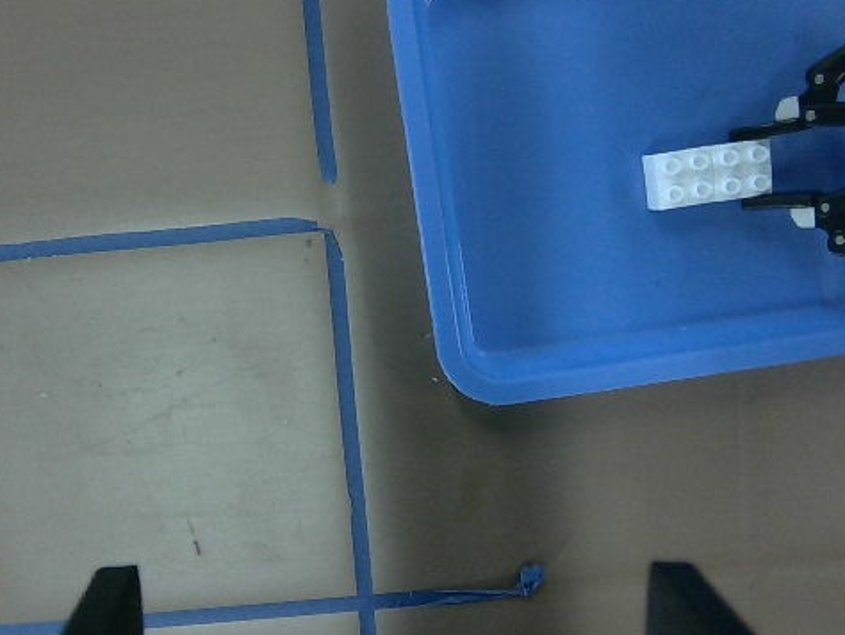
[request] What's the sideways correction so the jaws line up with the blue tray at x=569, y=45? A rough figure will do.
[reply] 5 inches right
